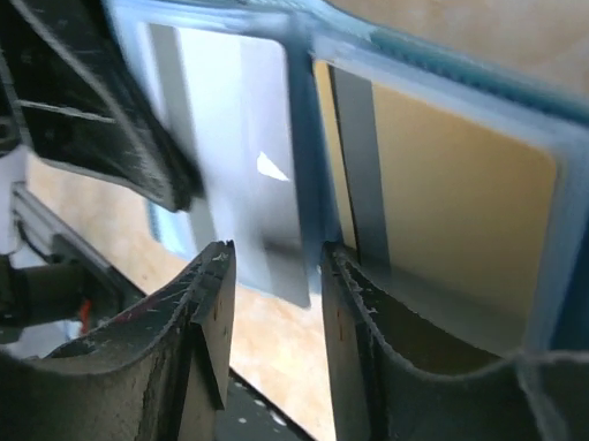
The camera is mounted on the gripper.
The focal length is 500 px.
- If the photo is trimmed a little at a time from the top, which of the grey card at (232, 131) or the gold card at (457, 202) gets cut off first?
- The grey card.
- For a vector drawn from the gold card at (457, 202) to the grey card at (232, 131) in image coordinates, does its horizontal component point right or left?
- Left.
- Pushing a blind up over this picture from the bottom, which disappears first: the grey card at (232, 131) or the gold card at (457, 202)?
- The gold card.
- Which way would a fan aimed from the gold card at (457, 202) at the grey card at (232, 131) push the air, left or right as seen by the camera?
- Left.
